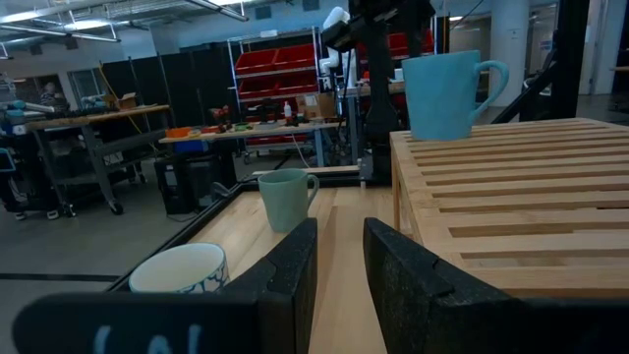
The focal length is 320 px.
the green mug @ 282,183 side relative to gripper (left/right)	left
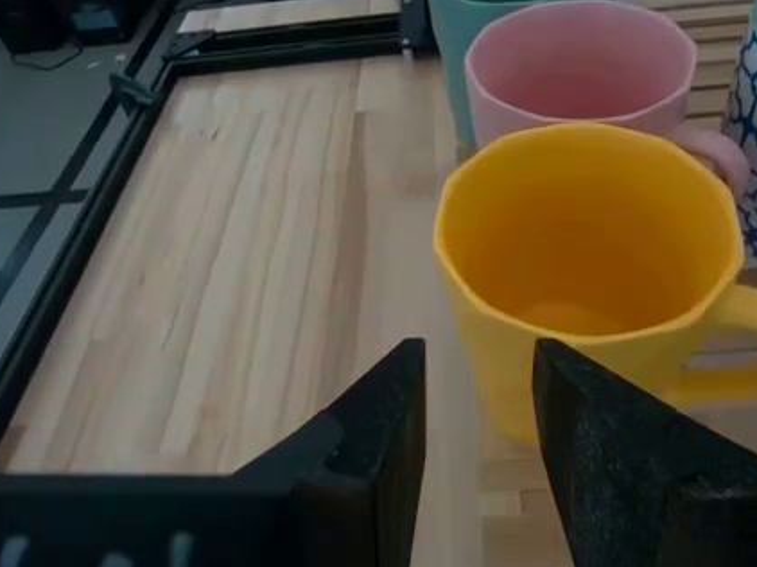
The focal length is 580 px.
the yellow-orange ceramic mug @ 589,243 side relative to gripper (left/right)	right
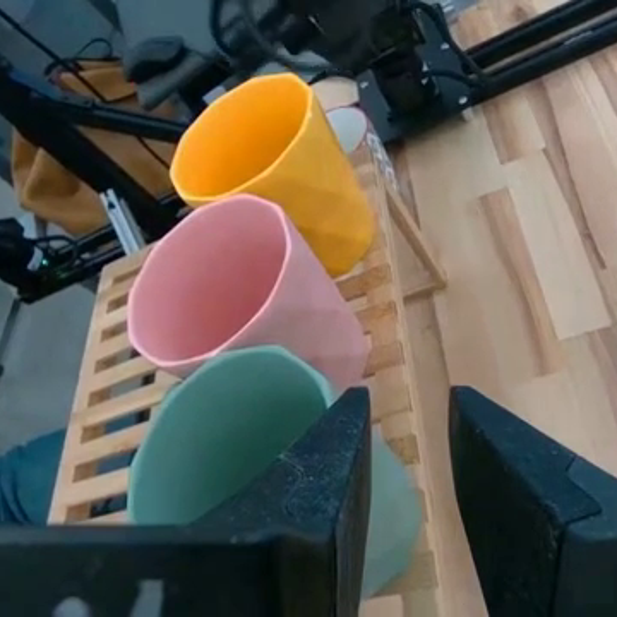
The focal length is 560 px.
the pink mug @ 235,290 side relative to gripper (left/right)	left
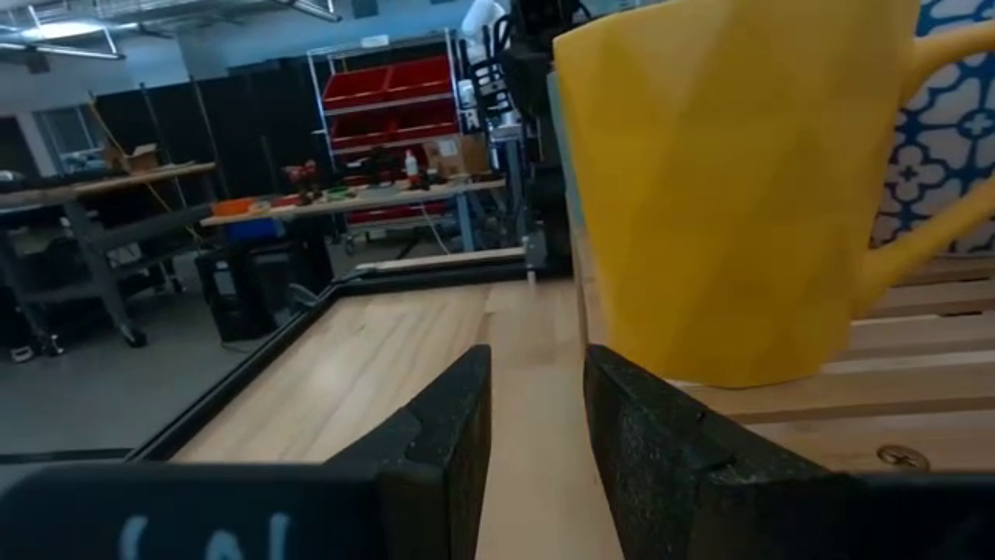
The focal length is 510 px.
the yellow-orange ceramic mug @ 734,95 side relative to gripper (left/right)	right
